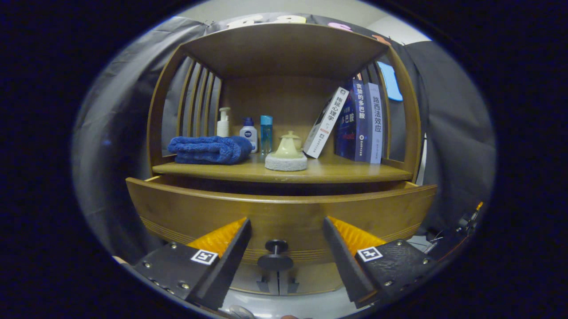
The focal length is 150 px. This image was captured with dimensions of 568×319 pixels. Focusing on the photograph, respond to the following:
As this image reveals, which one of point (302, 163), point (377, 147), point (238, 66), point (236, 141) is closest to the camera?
point (302, 163)

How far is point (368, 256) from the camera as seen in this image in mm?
59

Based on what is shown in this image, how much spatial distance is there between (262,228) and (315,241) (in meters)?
0.063

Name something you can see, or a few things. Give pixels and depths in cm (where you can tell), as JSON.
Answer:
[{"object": "countertop", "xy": [354, 174], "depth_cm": 22.4}, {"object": "wooden top shelf", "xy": [284, 48]}, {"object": "folded blue towel", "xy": [208, 150], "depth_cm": 25.1}, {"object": "pale lidded pot", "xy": [287, 150], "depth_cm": 23.9}]

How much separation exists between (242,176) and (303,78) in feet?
1.715

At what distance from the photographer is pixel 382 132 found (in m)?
0.309

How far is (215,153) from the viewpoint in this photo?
0.260m

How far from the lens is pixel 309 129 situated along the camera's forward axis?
1.744ft

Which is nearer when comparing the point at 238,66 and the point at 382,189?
the point at 382,189

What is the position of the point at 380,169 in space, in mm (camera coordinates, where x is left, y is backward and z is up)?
(-193, -258, -10)

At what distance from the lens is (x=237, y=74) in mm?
442

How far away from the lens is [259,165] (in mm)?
276

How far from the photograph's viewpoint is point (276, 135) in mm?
534

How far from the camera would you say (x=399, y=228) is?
15.0 centimetres

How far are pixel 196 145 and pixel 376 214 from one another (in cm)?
32.8

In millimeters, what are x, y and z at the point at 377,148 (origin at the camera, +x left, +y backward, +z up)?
(-228, -318, 50)

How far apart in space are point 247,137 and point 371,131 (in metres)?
0.374

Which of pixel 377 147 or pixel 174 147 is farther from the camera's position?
pixel 377 147
